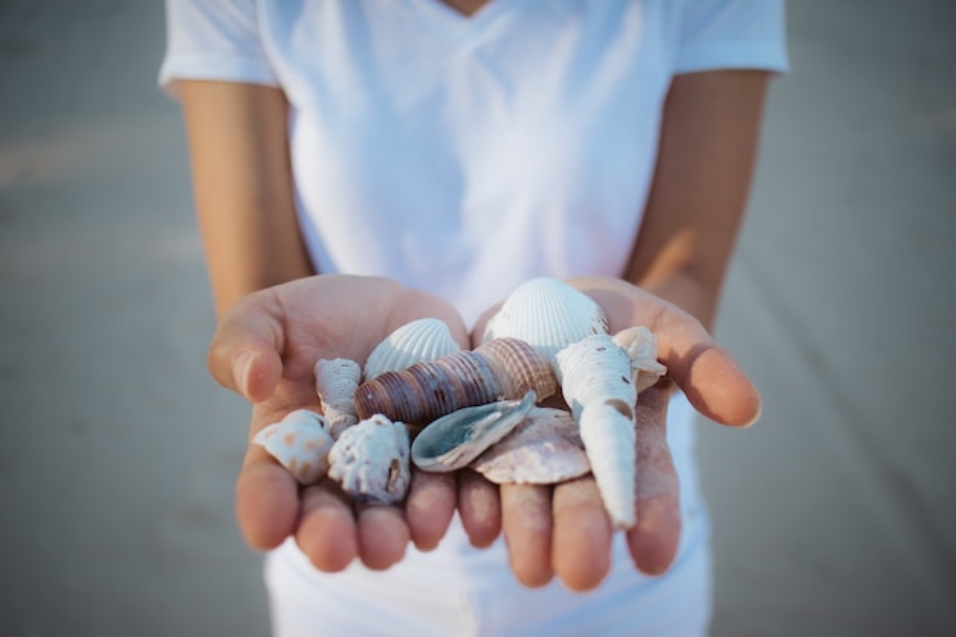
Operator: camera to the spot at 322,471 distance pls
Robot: 37.0 cm
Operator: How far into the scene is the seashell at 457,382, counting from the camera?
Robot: 41.2 cm
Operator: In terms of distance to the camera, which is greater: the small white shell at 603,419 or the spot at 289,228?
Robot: The spot at 289,228
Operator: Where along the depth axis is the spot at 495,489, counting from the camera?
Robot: 36.8 cm
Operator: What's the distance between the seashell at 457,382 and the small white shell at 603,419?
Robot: 6.7 cm
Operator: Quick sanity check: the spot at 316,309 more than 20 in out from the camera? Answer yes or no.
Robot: No
